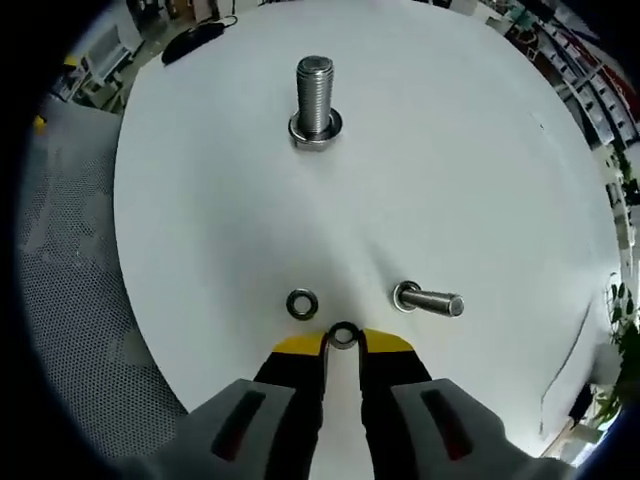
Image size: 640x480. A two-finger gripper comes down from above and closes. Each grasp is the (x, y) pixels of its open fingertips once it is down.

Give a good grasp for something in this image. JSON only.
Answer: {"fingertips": [[417, 329], [432, 271]]}

